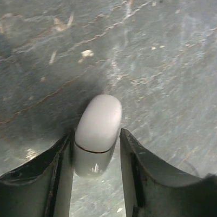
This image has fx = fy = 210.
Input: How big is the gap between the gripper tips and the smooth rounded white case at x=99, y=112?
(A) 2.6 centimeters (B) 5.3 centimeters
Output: A
